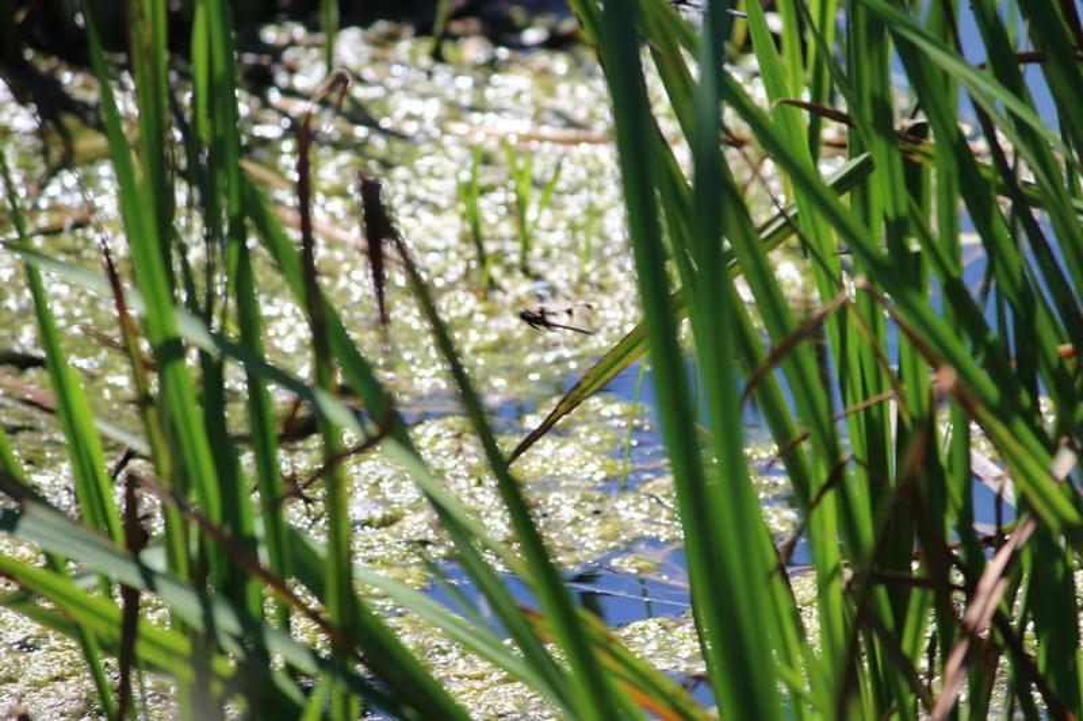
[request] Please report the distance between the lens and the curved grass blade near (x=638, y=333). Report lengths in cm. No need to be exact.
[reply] 106 centimetres
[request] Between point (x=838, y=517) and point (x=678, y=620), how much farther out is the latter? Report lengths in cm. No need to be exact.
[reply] 37 centimetres
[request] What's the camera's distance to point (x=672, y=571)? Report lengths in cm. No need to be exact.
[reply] 148 centimetres
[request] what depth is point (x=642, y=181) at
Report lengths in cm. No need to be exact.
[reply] 82 centimetres
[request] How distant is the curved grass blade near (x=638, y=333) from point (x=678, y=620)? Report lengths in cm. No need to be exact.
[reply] 39 centimetres
